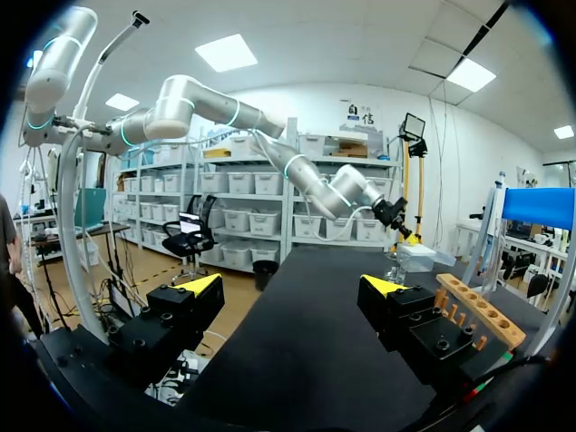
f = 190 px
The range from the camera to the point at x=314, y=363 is 0.20 m.
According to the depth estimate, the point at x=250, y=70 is 1.99 m from the camera.
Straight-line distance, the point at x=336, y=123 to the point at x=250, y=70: 1.38 m.
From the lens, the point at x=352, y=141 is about 1.93 m away.
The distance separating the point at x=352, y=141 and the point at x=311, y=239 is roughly 1.16 m.
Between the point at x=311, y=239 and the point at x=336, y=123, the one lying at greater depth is the point at x=336, y=123.
